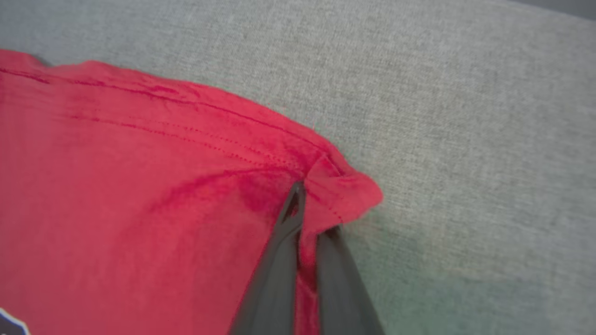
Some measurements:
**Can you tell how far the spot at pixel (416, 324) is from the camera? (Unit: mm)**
83 mm

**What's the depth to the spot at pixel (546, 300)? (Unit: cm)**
7.7 cm

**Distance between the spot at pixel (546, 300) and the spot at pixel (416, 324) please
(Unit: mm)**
48 mm

